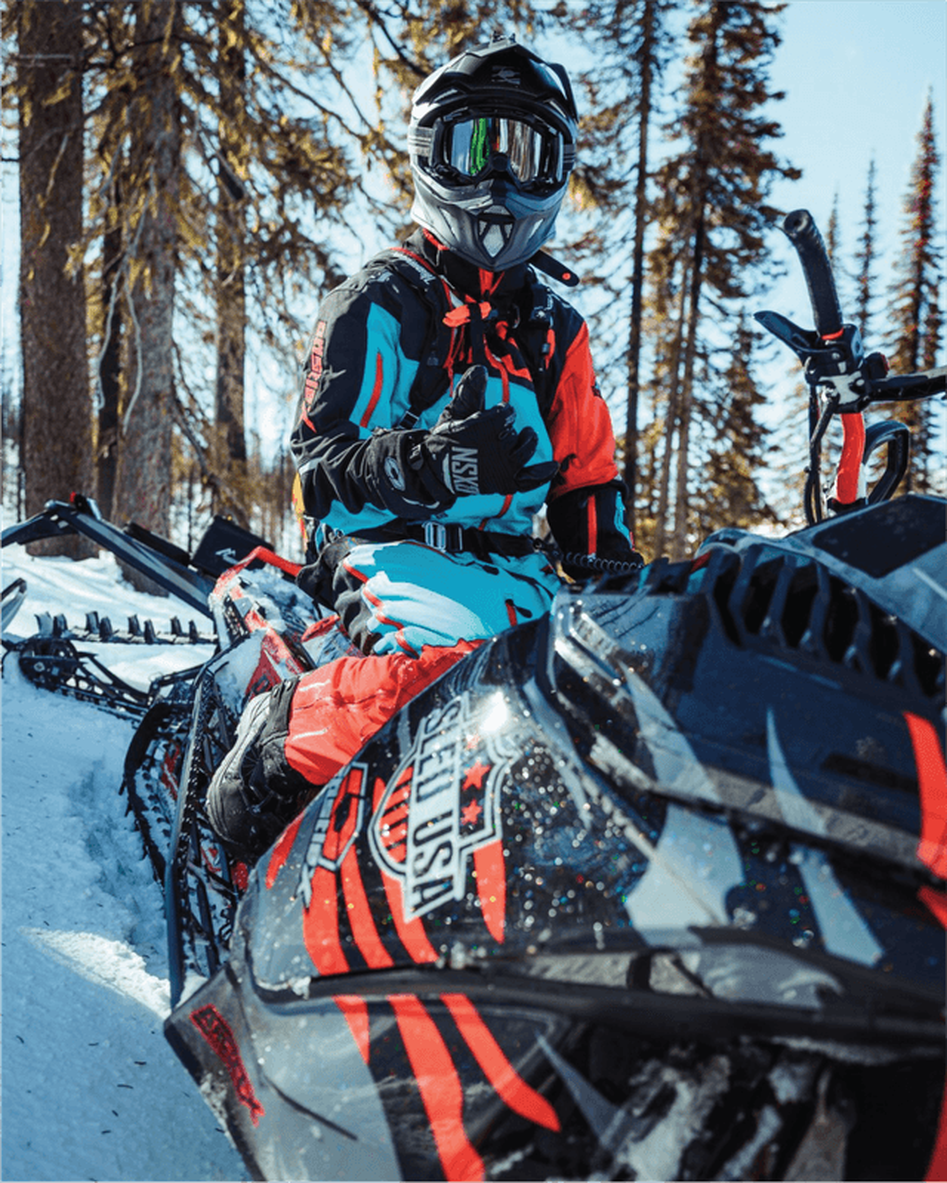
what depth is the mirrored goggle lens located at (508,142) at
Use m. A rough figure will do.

1.8

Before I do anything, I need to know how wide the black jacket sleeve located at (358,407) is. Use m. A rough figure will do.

0.2

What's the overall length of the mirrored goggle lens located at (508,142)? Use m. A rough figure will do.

0.2

